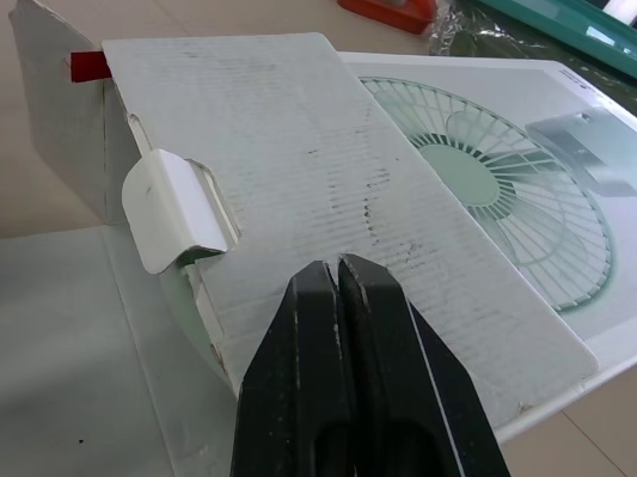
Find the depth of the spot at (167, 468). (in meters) roughly 0.14 m
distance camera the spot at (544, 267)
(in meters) roughly 0.14 m
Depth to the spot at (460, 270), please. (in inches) roughly 5 in
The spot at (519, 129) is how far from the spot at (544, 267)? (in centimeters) roughly 7 cm
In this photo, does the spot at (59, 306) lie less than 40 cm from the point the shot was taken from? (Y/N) Y
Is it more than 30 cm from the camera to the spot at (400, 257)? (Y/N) N
